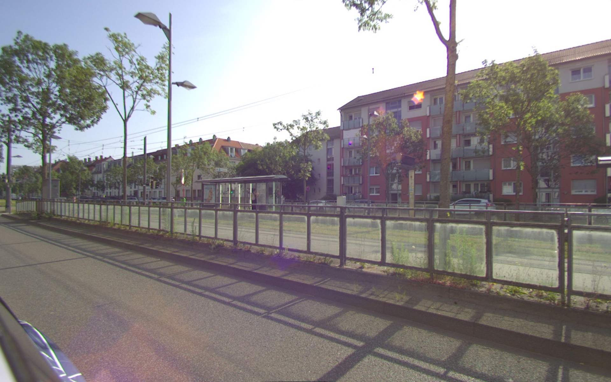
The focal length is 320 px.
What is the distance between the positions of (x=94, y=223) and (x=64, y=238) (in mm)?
1497

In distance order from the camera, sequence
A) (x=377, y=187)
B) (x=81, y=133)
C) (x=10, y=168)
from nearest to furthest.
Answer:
(x=81, y=133) → (x=10, y=168) → (x=377, y=187)

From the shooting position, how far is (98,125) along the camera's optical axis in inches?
897

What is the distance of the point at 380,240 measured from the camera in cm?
1029

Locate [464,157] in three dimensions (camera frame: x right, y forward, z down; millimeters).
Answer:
(18874, 36504, -3656)

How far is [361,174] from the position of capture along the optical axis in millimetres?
44800

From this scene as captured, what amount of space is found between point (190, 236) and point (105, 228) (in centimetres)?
526

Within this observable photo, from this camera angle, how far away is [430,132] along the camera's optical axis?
127ft

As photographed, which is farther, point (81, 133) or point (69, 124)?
point (69, 124)

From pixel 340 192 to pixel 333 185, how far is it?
739 cm

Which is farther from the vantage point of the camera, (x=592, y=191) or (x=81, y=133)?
(x=592, y=191)

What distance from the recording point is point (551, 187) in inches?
1229

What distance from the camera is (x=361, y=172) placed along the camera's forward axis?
44.7m

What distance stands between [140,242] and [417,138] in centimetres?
2526

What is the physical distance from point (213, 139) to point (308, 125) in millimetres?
54727

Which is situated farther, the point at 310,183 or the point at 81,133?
the point at 310,183

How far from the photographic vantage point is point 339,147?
155ft

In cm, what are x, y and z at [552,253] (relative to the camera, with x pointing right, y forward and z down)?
(633, 799, 155)

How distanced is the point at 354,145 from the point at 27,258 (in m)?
41.1

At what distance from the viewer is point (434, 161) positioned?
127 ft

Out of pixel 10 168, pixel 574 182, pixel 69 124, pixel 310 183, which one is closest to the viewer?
pixel 69 124

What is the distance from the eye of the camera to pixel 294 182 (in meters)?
52.5

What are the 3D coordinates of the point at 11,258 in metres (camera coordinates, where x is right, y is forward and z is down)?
(-7.07, 7.75, 1.63)
